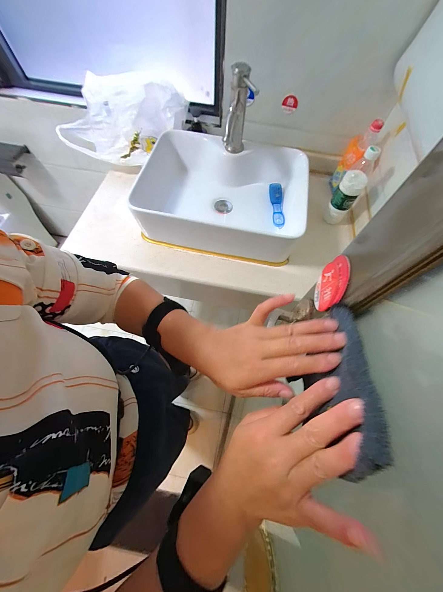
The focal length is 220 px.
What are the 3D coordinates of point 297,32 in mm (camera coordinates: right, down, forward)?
(220, -761, 645)

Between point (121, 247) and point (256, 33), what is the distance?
2.318ft

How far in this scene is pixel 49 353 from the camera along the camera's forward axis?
197 millimetres

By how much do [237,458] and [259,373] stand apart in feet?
0.256

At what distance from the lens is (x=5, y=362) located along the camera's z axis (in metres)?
0.162

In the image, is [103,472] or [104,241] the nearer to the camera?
[103,472]

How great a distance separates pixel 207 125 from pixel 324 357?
36.77 inches

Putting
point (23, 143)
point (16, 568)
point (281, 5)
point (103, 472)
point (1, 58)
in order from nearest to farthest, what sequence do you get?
point (16, 568) < point (103, 472) < point (281, 5) < point (1, 58) < point (23, 143)

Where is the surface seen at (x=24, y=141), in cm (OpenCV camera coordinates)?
(-83.1, -65.0, 93.8)

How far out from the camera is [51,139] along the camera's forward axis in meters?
0.911

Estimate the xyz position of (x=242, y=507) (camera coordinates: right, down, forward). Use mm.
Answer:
(18, 183, 193)

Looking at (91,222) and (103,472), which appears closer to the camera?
(103,472)

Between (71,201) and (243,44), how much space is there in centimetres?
107.5

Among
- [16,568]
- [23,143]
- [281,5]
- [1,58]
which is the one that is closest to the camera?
[16,568]

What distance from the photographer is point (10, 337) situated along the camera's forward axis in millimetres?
167

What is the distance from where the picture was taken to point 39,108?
0.792m

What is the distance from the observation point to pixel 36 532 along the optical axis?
13.7 centimetres

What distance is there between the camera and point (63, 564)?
0.174m

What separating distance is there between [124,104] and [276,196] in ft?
1.751

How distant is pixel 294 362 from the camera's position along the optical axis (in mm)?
214

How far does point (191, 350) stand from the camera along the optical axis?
272 millimetres

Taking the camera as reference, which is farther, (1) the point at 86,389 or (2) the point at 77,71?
(2) the point at 77,71

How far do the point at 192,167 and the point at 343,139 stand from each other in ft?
1.880
